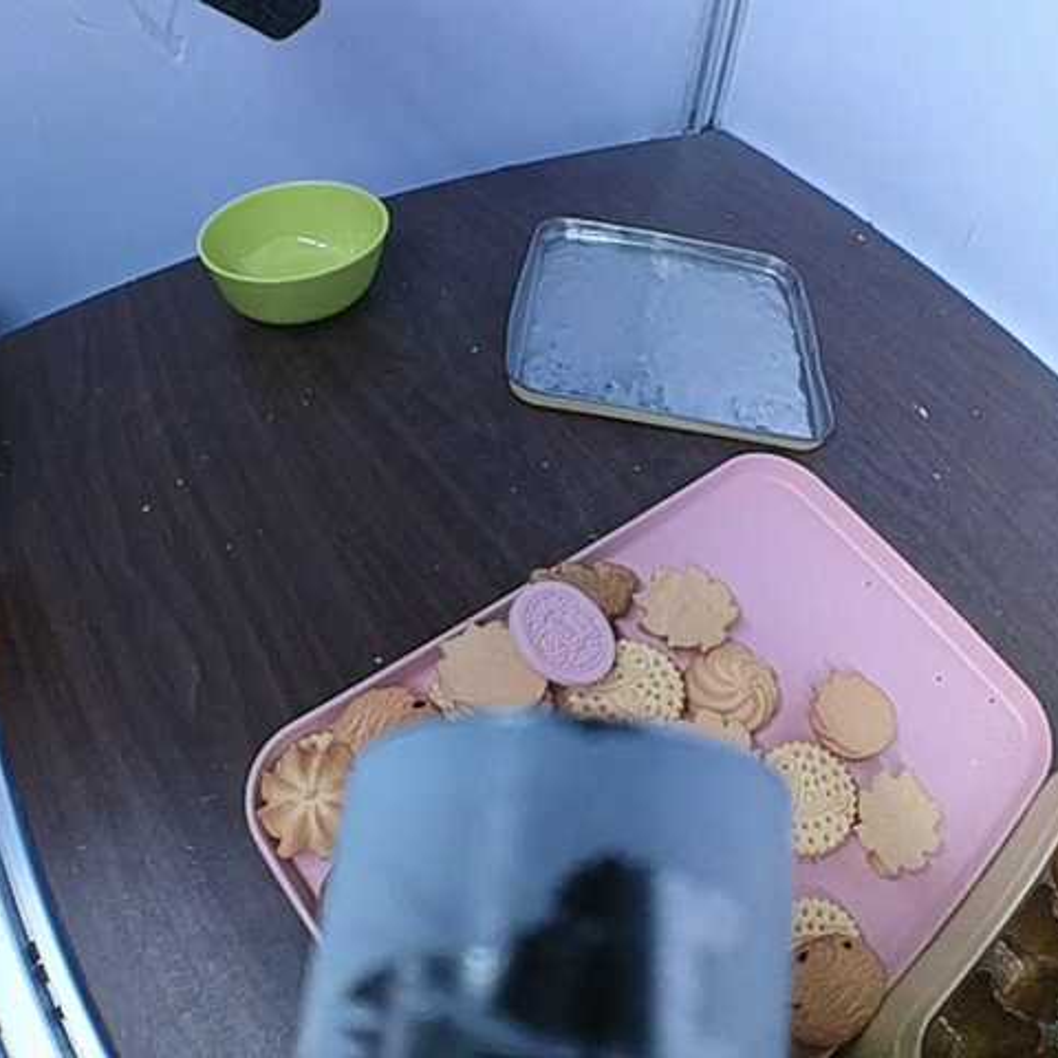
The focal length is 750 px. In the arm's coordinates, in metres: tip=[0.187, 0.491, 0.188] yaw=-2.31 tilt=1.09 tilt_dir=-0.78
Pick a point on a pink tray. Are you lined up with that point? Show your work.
Pink tray: at (829, 600)
Spot straight below the gripper: (496, 992)
Offset right in the picture ~ 0.154 m
Offset up in the picture ~ 0.163 m
Picture right, in the arm's axes = (cos(yaw), sin(yaw)) = (cos(-2.31), sin(-2.31)) = (-0.674, -0.739)
Picture up, in the arm's axes = (-sin(yaw), cos(yaw)) = (0.739, -0.674)
Move = offset right * picture right + offset up * picture up = 0.154 * (-0.674, -0.739) + 0.163 * (0.739, -0.674) = (0.017, -0.224) m
New position = tip + move = (0.187, 0.491) + (0.017, -0.224) = (0.204, 0.267) m
Length of the move = sqrt(0.017**2 + (-0.224)**2) = 0.225 m
Lined up (within 0.02 m)? 0.225 >= 0.02, so no
